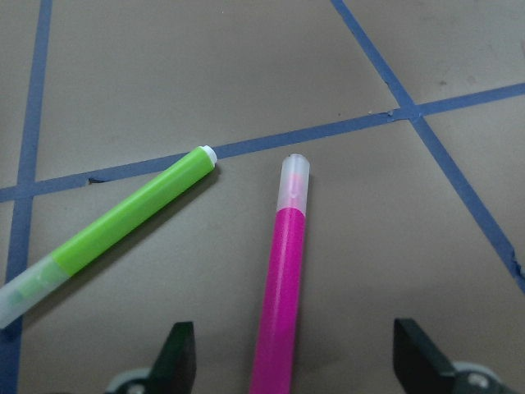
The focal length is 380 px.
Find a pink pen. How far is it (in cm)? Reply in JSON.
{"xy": [274, 350], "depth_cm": 15.7}
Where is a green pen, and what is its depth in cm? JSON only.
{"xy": [80, 249], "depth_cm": 18.3}
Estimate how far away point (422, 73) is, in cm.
26.7
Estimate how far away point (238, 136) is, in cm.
23.9
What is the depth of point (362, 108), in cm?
25.0
